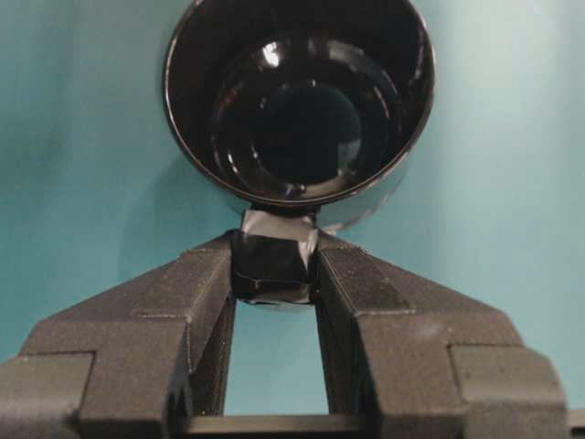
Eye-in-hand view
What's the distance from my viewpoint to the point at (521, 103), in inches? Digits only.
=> 8.5
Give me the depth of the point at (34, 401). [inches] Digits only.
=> 3.0
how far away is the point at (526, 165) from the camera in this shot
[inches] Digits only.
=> 8.3
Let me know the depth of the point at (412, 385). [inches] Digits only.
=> 3.3
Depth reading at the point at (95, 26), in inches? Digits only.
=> 8.7
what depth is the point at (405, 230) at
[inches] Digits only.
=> 8.1
